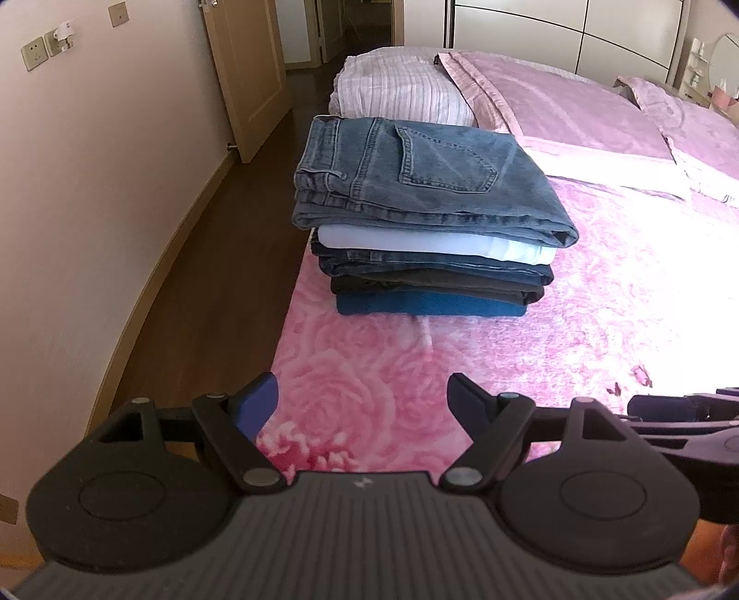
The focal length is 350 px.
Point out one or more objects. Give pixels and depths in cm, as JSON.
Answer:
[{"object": "folded pink quilt", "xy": [577, 115], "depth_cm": 65.5}, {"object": "brown wooden floor", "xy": [216, 258], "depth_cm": 136.8}, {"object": "open wooden door", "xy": [249, 69], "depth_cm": 161.8}, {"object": "striped white pillow", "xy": [396, 90], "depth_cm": 71.1}, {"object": "cream wall", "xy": [93, 184], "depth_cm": 84.7}, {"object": "pink rose-patterned bed cover", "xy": [508, 369], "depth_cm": 42.9}]

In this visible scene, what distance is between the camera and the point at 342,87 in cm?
72.4

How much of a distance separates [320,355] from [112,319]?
3.370ft

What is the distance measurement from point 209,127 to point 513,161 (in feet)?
5.459

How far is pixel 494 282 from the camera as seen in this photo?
1.336 ft

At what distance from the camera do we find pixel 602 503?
0.142 ft

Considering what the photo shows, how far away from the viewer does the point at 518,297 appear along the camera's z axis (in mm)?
435

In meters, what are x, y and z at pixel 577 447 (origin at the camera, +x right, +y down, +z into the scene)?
(0.048, 0.034, 0.061)

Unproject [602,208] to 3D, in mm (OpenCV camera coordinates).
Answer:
(578, -211, 667)

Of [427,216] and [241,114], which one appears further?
[241,114]

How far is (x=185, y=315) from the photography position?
1.197 m

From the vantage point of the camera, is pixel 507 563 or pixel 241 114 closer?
pixel 507 563

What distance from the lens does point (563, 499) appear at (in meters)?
0.047

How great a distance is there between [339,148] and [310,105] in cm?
228.8

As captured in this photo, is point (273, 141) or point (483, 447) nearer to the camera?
point (483, 447)

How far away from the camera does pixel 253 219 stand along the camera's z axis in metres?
1.501

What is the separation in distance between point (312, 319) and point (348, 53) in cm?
387.9

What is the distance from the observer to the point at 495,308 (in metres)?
0.463
